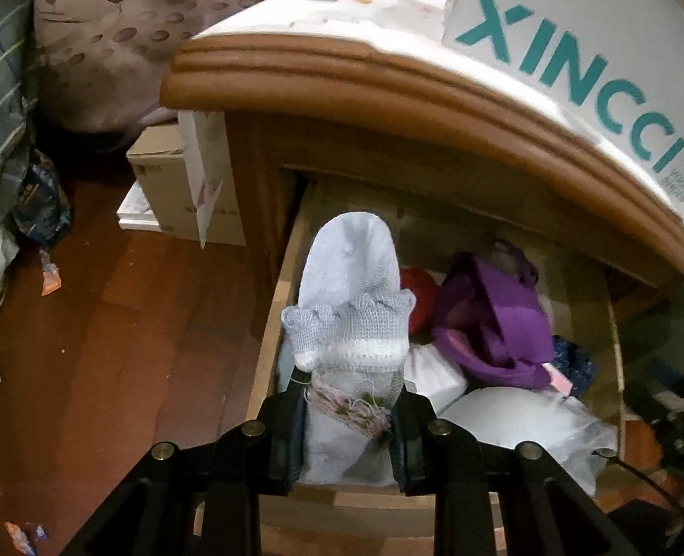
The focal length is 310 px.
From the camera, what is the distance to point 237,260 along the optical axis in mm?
589

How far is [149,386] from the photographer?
17.55 inches

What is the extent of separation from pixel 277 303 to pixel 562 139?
0.196 metres

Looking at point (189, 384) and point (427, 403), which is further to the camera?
point (189, 384)

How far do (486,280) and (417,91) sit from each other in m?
0.159

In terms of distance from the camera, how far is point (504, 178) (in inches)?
5.88

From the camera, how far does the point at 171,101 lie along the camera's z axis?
0.335 ft

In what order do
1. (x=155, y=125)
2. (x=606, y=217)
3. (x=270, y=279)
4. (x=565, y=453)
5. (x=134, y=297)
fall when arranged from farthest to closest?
(x=134, y=297) > (x=155, y=125) > (x=270, y=279) > (x=565, y=453) > (x=606, y=217)

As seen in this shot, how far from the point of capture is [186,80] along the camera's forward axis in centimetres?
9.6

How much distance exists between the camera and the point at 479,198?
0.554ft

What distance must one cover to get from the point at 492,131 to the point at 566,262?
0.356 metres

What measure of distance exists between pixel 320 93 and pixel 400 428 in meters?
0.117

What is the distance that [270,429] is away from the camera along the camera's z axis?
3.04 inches

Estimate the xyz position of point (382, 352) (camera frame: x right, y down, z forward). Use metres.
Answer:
(0.013, 0.023, 0.091)

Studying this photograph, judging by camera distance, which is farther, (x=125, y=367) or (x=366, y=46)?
(x=125, y=367)

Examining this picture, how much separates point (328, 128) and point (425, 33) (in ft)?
0.269

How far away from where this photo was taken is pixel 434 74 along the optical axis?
0.095 m

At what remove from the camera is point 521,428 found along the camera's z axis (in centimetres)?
16.0

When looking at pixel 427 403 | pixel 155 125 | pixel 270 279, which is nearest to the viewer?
pixel 427 403

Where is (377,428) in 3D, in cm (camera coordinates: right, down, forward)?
(1.1, 4.7, 8.8)

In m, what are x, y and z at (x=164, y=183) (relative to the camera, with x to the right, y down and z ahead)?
(-0.306, -0.166, 0.447)

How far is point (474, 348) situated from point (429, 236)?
15.6 centimetres

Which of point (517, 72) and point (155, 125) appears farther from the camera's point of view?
point (155, 125)
